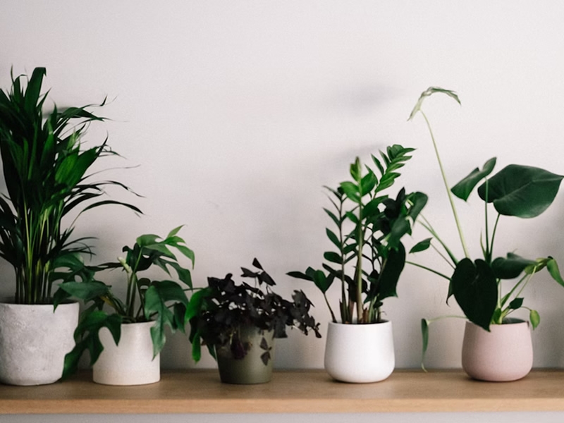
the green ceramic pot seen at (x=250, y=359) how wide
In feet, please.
Approx. 0.5 feet
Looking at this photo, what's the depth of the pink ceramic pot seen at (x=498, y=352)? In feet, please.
Approx. 6.7 feet
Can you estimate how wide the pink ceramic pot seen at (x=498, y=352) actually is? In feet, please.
Approx. 0.5 feet
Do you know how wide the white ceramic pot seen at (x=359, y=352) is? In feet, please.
Approx. 0.4 feet
